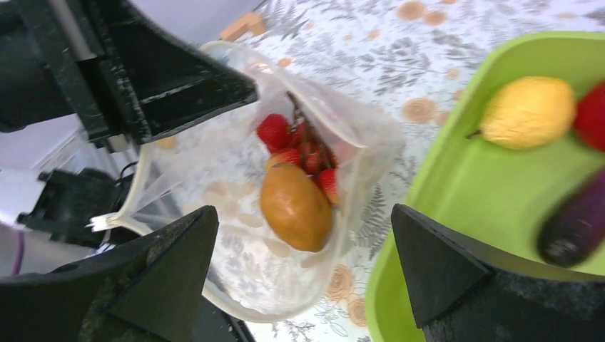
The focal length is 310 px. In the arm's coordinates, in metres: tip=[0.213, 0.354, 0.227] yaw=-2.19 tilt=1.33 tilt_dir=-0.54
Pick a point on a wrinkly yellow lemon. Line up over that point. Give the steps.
Wrinkly yellow lemon: pixel (530, 110)
Where the gripper would land: (370, 272)
Error right in the picture ≈ 0.172 m
Error up in the picture ≈ 0.130 m
Picture right, in the arm's axes = (cos(yaw), sin(yaw)) = (cos(-2.19), sin(-2.19)) = (-0.580, -0.814)
Picture up, in the arm's axes = (-sin(yaw), cos(yaw)) = (0.814, -0.580)
Move = error right × picture right + error up × picture up = 0.172 × (-0.580, -0.814) + 0.130 × (0.814, -0.580) = (0.006, -0.215) m
Target = tip + move = (0.213, 0.354) + (0.006, -0.215) = (0.219, 0.139) m
Distance to move = √(0.006² + (-0.215)²) = 0.215 m
Already lined up (within 0.02 m)? 0.215 ≥ 0.02, so no
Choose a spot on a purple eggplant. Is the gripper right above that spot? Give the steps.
Purple eggplant: pixel (572, 233)
Where the gripper would land: (370, 272)
Error right in the picture ≈ 0.179 m
Error up in the picture ≈ 0.018 m
Picture right, in the arm's axes = (cos(yaw), sin(yaw)) = (cos(-2.19), sin(-2.19)) = (-0.580, -0.814)
Picture up, in the arm's axes = (-sin(yaw), cos(yaw)) = (0.814, -0.580)
Move = error right × picture right + error up × picture up = 0.179 × (-0.580, -0.814) + 0.018 × (0.814, -0.580) = (-0.089, -0.156) m
Target = tip + move = (0.213, 0.354) + (-0.089, -0.156) = (0.124, 0.198) m
Distance to move = √((-0.089)² + (-0.156)²) = 0.180 m
Lined up (within 0.02 m)? 0.180 ≥ 0.02, so no
